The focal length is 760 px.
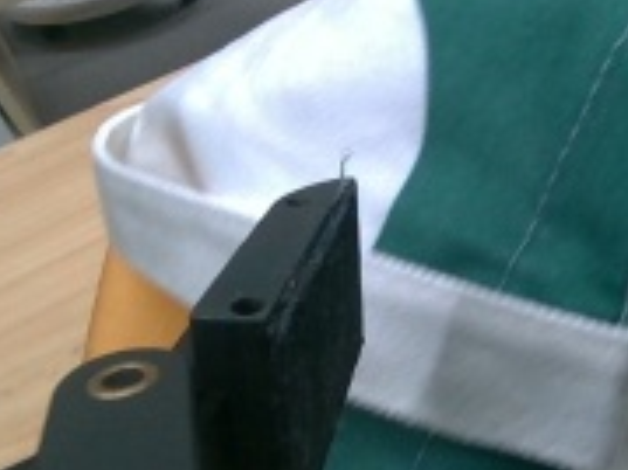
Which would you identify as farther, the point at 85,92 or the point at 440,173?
the point at 85,92

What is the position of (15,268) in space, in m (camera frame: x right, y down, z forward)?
(-0.156, 0.017, 0.456)

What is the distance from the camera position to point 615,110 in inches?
4.69

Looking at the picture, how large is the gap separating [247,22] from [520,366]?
1821mm

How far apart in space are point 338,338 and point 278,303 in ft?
0.06

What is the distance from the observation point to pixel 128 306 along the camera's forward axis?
209mm

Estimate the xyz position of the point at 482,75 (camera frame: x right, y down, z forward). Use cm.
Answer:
(3.2, -3.0, 14.1)

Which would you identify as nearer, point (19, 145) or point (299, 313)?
point (299, 313)

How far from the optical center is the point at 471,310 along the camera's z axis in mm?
124

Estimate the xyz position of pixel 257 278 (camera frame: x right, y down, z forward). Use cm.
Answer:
(-0.5, 0.4, 7.9)

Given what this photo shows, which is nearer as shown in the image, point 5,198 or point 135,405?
point 135,405

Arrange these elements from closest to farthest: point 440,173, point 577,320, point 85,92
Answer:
point 577,320, point 440,173, point 85,92

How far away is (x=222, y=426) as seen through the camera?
0.246 ft

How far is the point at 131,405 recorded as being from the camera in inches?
2.65

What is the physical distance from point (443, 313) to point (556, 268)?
20 millimetres

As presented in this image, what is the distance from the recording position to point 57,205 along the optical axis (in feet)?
1.60

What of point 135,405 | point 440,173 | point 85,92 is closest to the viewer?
point 135,405

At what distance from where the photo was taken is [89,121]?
1.793 ft

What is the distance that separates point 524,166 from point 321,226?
2.15 inches

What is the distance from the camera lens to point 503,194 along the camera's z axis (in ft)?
0.43

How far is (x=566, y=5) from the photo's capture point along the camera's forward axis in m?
0.13

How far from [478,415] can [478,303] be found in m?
0.02

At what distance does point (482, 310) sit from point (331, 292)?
43 mm
